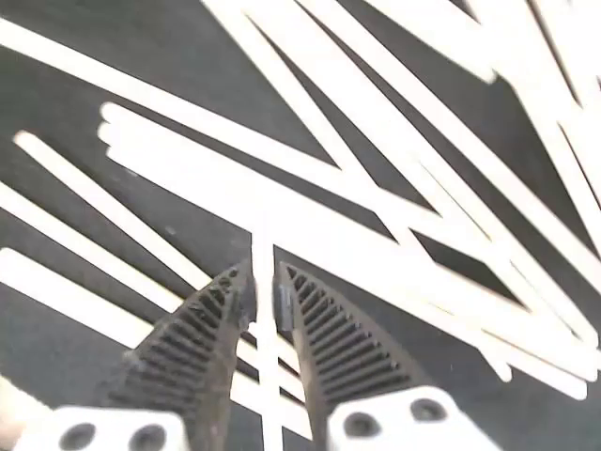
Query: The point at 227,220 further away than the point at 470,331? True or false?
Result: False.
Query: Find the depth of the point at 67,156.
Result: 134 millimetres.
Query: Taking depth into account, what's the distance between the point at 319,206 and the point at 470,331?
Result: 81 millimetres.
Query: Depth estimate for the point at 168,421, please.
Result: 73 millimetres.
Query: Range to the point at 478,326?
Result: 168 millimetres.
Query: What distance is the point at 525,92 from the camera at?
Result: 131 millimetres.
